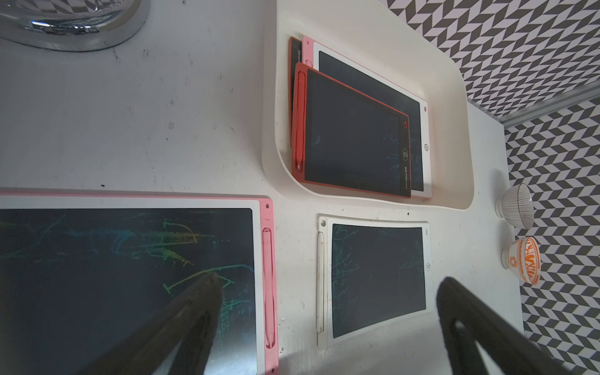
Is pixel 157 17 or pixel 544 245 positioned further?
pixel 544 245

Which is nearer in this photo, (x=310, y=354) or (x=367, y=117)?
(x=310, y=354)

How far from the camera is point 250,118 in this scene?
10.82 inches

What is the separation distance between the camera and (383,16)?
0.316 m

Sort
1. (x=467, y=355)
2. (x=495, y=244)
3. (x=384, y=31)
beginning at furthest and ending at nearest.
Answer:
(x=495, y=244), (x=384, y=31), (x=467, y=355)

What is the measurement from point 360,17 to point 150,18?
0.898 feet

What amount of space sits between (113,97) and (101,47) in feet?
0.145

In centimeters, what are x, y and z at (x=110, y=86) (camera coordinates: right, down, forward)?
(-19.5, -9.7, 20.8)

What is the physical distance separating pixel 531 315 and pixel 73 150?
1.105 m

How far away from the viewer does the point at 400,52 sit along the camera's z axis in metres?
0.373

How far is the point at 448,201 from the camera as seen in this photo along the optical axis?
40.5 centimetres

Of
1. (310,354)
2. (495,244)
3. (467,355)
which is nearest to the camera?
(467,355)

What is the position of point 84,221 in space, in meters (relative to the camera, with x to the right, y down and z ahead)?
(-0.195, 0.025, 0.183)

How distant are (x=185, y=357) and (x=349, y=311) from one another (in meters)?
0.265

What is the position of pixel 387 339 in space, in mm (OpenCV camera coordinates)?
(127, 218, 329)

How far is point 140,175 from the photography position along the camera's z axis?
0.209m

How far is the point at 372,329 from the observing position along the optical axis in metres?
0.316

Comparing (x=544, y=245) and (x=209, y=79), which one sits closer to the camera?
(x=209, y=79)

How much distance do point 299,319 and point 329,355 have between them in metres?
0.064

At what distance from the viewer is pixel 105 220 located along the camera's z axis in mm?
190

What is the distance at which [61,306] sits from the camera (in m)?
0.167

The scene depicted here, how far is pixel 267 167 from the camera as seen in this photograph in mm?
250

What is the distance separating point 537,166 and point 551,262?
28.0 cm
